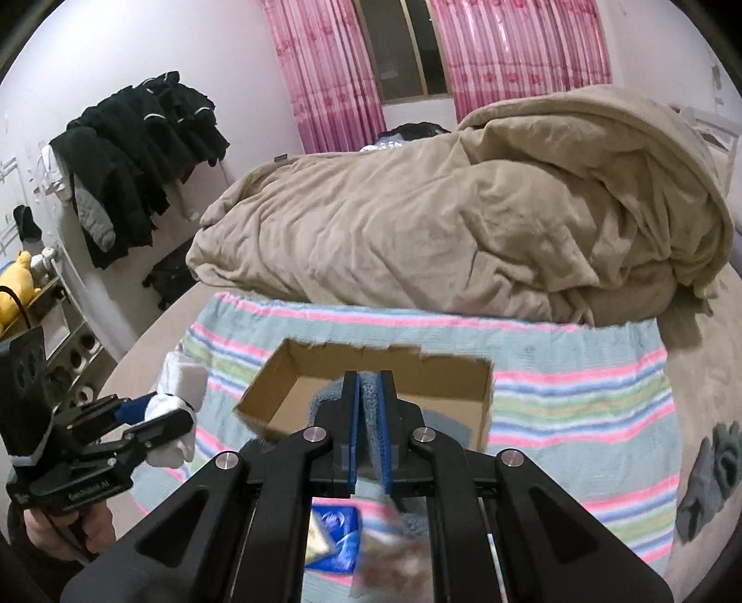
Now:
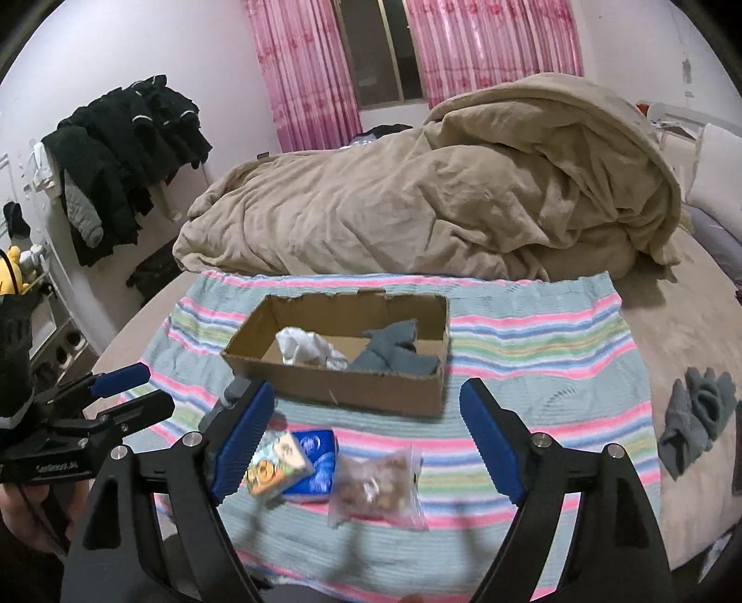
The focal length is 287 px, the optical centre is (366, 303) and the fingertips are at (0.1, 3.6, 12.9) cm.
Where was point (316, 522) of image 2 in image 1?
[338, 591]
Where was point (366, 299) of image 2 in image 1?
[398, 355]
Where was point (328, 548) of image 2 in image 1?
out of view
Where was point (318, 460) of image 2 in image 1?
[341, 539]
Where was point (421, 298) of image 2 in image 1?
[461, 359]
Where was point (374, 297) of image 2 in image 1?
[408, 354]
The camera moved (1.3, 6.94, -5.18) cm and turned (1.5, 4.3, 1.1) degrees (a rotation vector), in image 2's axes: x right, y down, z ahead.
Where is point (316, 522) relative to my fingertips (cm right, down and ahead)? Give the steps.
Same point in image 1: (338, 591)
Lens distortion: too large to triangulate
Depth ~ 20.2 cm
Right of the camera ~ -4.6 cm
Down from the camera ~ 19.9 cm
From the fingertips = (right, down, depth) - fingertips = (-4.6, 19.9, 20.2) - (0.1, 3.6, 12.9) = (-4.7, 16.3, 7.3) cm
Between the fingers? no
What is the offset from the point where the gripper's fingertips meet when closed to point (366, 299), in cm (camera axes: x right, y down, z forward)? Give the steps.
Same point in image 1: (398, 355)
Lens distortion: small
With the camera's turn undone = (398, 355) rotated by (-1.5, -4.3, -1.1) degrees = (378, 362)
Parallax in y = 362 - 299 = 63 px
Pixels from centre = 362 - 303 = 59 px
Depth = (focal length * move down - pixels from centre * move ahead) / parallax = (287 * 6.94 - 59 * (-5.18)) / 63 = (1991.78 - (-305.62)) / 63 = 2297.4 / 63 = 36.5 cm
Right of the camera = (x - centre x) * depth / focal length = (366 - 366) * 36.5 / 287 = 0.0 cm
Down from the camera = (y - centre y) * depth / focal length = (299 - 303) * 36.5 / 287 = -0.5 cm
From the fingertips = (right, down, depth) - fingertips = (0.0, -0.5, 36.5) - (0.1, 3.6, 12.9) = (-0.1, -4.1, 23.6) cm
Between the fingers? no
